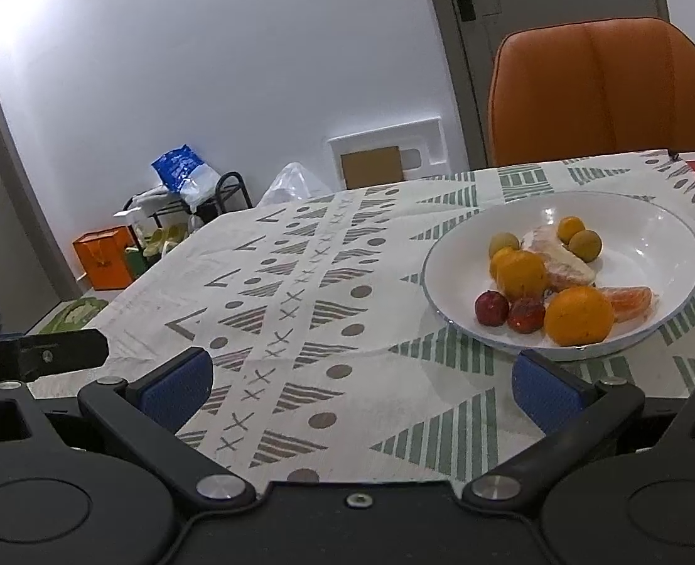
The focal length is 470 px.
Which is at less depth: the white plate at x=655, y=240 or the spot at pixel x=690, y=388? The spot at pixel x=690, y=388
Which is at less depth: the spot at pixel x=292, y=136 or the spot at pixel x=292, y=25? The spot at pixel x=292, y=25
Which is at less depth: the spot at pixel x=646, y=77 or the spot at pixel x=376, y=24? The spot at pixel x=646, y=77
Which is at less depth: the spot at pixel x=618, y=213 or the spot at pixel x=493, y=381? The spot at pixel x=493, y=381
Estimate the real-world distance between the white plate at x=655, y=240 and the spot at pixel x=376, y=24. 155.0 centimetres
